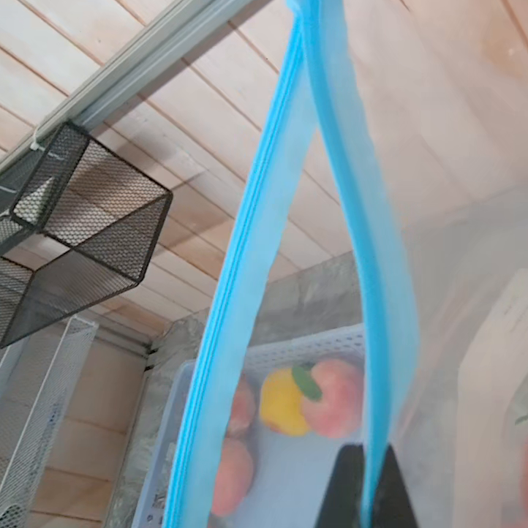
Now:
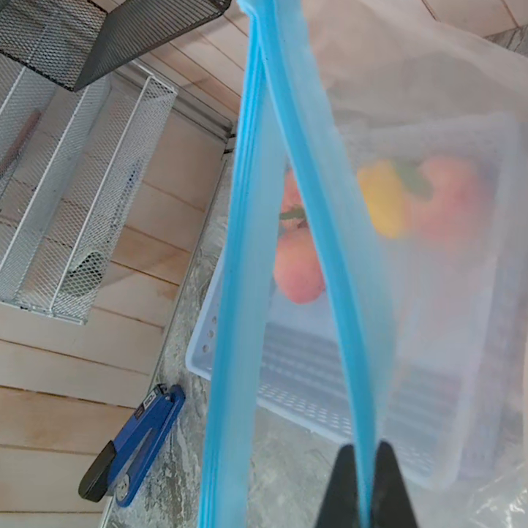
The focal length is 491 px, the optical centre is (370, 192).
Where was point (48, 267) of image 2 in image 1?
out of view
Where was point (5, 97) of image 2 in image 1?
out of view
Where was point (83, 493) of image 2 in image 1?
out of view
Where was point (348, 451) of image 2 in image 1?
on the gripper
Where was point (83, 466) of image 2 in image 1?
out of view
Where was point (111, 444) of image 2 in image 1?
out of view
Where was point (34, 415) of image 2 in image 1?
out of view
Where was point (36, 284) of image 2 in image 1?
out of view
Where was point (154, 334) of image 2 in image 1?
out of view
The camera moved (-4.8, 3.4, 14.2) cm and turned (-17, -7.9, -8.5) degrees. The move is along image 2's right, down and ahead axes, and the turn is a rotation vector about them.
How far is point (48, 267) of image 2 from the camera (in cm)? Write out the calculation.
Match in image 1: out of view, so can't triangulate
Estimated depth: about 64.0 cm
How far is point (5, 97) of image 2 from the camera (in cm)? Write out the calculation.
Match in image 1: out of view, so can't triangulate
Estimated depth: about 62.1 cm
